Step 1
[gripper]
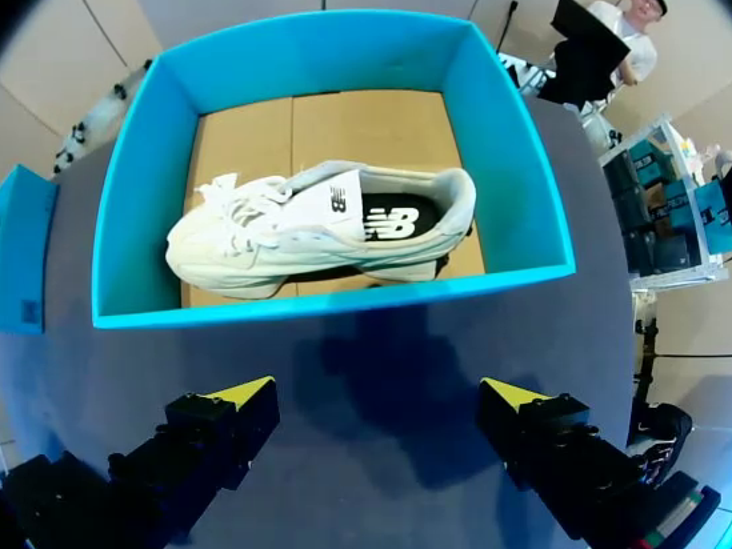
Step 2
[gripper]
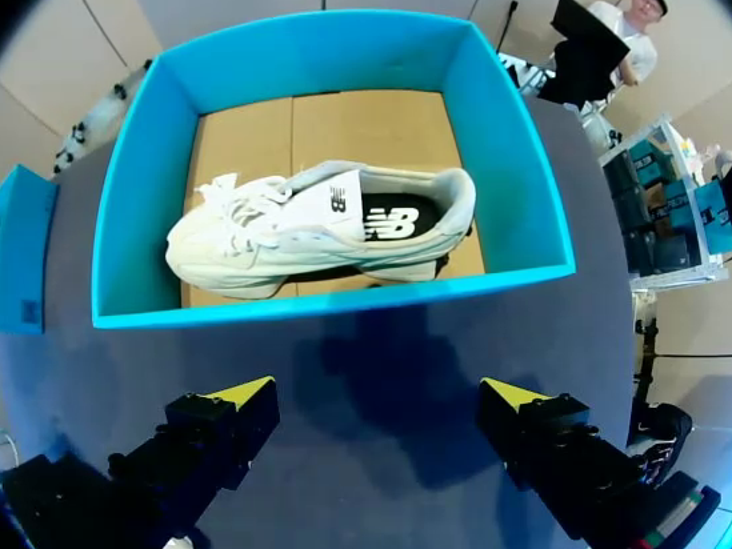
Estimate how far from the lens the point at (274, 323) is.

about 28.3 cm

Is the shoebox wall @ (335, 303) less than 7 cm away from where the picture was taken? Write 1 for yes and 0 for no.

0

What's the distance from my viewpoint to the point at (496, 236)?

about 27.2 cm

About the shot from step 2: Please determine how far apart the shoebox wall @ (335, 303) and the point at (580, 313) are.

about 35.7 cm

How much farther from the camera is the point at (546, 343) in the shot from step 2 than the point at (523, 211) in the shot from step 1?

8.0 cm

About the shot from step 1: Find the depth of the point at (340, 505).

about 25.2 cm

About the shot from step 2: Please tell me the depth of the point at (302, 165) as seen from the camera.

about 30.8 cm

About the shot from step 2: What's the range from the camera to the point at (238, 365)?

about 27.3 cm

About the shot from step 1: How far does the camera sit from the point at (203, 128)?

about 30.6 cm

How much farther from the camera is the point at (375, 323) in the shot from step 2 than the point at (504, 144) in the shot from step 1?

6.3 cm

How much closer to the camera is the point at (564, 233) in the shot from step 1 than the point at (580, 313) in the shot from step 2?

13.7 cm

